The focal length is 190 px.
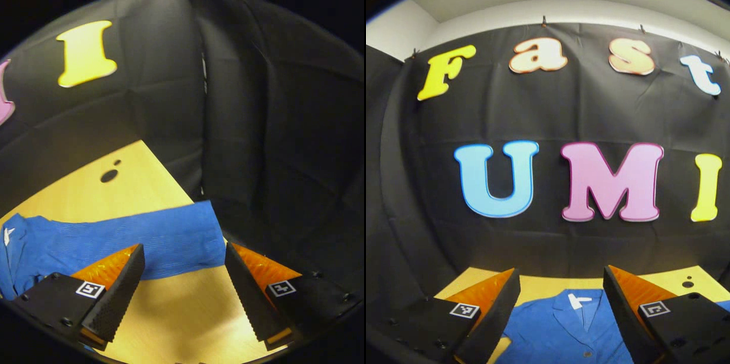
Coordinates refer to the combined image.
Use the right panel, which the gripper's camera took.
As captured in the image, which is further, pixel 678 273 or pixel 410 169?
pixel 410 169

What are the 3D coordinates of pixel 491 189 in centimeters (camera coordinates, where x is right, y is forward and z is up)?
(-23.4, 75.3, -3.4)

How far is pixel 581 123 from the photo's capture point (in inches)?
25.95

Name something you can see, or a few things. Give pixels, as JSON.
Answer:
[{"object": "blue button-front garment", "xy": [566, 344]}]

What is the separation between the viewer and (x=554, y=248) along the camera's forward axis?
756 millimetres

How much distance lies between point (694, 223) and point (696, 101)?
62.7cm

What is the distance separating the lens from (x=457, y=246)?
84.2 cm

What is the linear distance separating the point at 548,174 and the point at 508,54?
66.2 cm

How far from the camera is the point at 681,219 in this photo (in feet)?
2.127

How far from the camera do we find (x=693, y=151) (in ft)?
1.973

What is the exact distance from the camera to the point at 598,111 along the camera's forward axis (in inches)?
25.37

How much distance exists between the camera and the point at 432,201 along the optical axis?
0.814 metres

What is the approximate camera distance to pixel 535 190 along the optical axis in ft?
2.393

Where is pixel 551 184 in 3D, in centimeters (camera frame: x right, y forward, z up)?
(1.1, 71.6, -1.0)

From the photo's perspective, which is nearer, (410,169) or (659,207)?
(659,207)

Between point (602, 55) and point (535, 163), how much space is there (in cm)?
60.8

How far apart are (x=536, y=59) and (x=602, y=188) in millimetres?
678
